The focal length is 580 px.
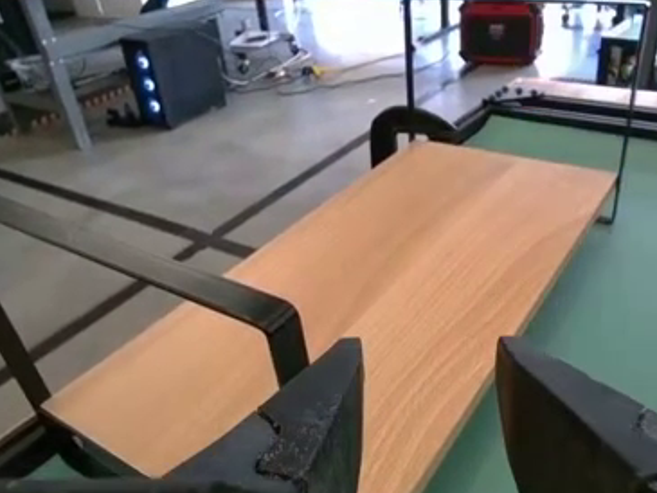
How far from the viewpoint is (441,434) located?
27.8 cm

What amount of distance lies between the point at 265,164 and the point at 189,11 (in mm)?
1398

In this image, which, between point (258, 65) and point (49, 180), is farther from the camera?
point (258, 65)

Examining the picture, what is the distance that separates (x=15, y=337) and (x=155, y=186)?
2.708 m

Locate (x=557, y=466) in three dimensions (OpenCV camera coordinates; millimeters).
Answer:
(31, 30, 75)

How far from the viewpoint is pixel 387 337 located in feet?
1.125

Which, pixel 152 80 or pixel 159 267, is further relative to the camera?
pixel 152 80

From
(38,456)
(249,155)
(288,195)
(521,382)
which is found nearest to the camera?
(521,382)

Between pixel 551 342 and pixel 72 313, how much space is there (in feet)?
6.469

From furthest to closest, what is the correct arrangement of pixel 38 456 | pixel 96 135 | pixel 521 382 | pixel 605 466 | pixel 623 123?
1. pixel 96 135
2. pixel 623 123
3. pixel 38 456
4. pixel 521 382
5. pixel 605 466

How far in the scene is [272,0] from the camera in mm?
4571

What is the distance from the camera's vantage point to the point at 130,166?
3.187 meters

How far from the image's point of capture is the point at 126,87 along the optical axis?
378.8 cm

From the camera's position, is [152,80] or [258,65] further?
[258,65]

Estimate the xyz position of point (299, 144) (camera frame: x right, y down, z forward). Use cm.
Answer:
(-14.7, -54.0, 314.9)

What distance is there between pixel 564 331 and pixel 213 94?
3.641 meters

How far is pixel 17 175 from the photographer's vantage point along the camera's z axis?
129.59 inches

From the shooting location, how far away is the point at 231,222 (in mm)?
2488

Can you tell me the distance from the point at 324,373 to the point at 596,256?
44.1cm

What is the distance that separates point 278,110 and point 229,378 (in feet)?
11.388

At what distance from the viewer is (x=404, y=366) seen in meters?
0.320

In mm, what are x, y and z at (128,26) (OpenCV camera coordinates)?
(-1148, -1274, 3496)

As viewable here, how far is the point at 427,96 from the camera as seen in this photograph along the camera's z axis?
349.8 centimetres
